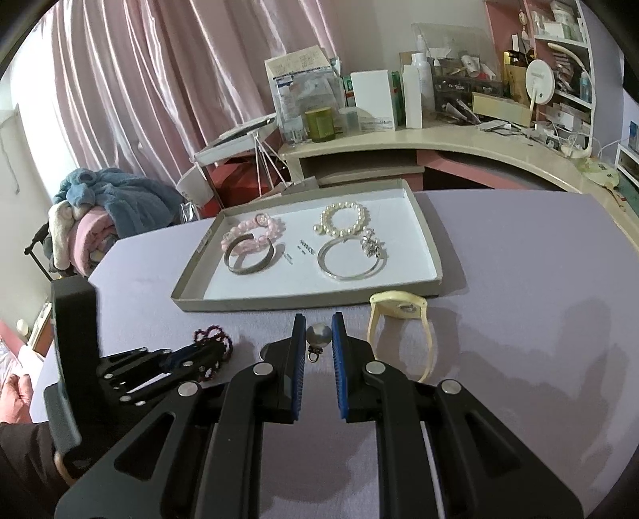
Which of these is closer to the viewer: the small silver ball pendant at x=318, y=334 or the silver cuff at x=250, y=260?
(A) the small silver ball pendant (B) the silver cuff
A
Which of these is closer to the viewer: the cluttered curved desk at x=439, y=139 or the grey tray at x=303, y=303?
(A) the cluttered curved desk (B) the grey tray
B
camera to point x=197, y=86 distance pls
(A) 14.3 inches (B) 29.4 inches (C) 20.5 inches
B
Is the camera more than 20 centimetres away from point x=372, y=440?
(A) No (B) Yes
A
